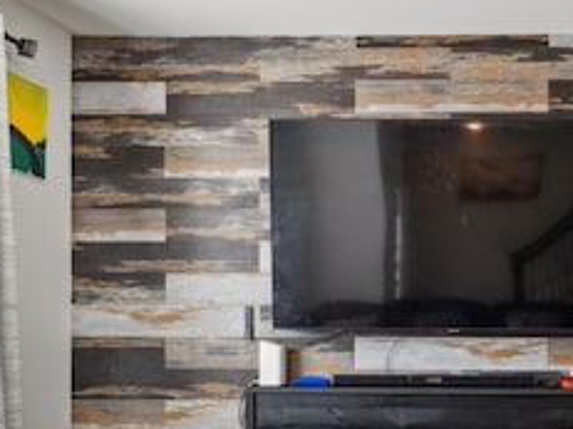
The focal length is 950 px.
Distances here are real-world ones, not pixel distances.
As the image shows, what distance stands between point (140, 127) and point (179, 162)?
0.25m

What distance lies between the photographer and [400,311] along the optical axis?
13.7 feet

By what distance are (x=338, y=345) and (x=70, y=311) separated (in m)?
1.27

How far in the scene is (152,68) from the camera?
15.6ft

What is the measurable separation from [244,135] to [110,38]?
794mm

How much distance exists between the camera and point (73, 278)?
15.5ft

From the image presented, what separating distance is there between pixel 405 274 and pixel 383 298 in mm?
149

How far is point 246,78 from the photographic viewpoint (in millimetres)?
4640

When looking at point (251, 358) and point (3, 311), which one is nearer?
point (3, 311)

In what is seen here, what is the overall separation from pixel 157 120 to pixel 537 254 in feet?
6.23

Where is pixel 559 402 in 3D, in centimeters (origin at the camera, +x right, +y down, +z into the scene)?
(115, 80, 389)

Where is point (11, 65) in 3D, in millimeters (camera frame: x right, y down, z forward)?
(-1102, -602, 4300)

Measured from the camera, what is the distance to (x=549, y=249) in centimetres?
403

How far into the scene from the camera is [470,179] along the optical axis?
4.13 metres

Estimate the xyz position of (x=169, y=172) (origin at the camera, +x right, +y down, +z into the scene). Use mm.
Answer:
(-524, -190, 4696)

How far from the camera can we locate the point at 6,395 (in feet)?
12.3

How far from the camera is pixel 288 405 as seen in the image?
13.7 feet

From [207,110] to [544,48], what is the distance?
1601 millimetres

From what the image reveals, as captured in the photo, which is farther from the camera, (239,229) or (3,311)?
(239,229)

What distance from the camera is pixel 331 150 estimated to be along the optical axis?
4302 mm
